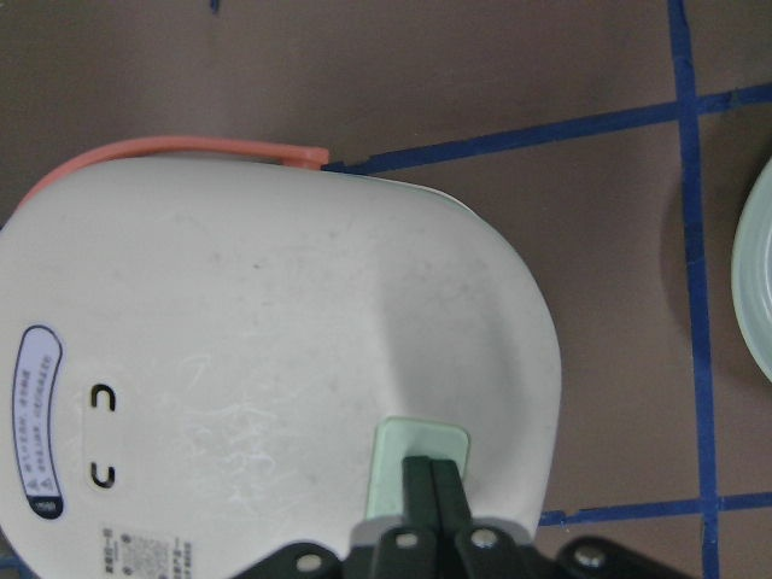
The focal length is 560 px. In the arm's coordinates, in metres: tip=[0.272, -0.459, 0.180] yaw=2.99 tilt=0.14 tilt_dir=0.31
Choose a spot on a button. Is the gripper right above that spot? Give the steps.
Button: pixel (415, 436)
Spot straight below the gripper: (446, 338)
Error right in the picture: about -0.005 m
Error up in the picture: about 0.018 m (measured in the arm's xy plane; from this camera angle, the point appears below the landing spot)
Picture right, in the arm's axes = (cos(yaw), sin(yaw)) = (cos(2.99), sin(2.99)) = (-0.989, 0.151)
Picture up, in the arm's axes = (-sin(yaw), cos(yaw)) = (-0.151, -0.989)
Move = error right * picture right + error up * picture up = -0.005 * (-0.989, 0.151) + 0.018 * (-0.151, -0.989) = (0.002, -0.019) m
Target = tip + move = (0.272, -0.459) + (0.002, -0.019) = (0.274, -0.478) m
Distance to move = sqrt(0.002^2 + (-0.019)^2) = 0.019 m
Lined up (within 0.02 m)? 0.019 < 0.02, so yes
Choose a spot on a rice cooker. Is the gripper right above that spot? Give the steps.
Rice cooker: pixel (241, 361)
Spot straight below the gripper: (446, 338)
Error right in the picture: about -0.054 m
Error up in the picture: about 0.039 m (measured in the arm's xy plane; from this camera angle, the point appears below the landing spot)
Picture right, in the arm's axes = (cos(yaw), sin(yaw)) = (cos(2.99), sin(2.99)) = (-0.989, 0.151)
Picture up, in the arm's axes = (-sin(yaw), cos(yaw)) = (-0.151, -0.989)
Move = error right * picture right + error up * picture up = -0.054 * (-0.989, 0.151) + 0.039 * (-0.151, -0.989) = (0.048, -0.047) m
Target = tip + move = (0.272, -0.459) + (0.048, -0.047) = (0.320, -0.506) m
Distance to move = sqrt(0.048^2 + (-0.047)^2) = 0.067 m
Lined up (within 0.02 m)? 0.067 >= 0.02, so no
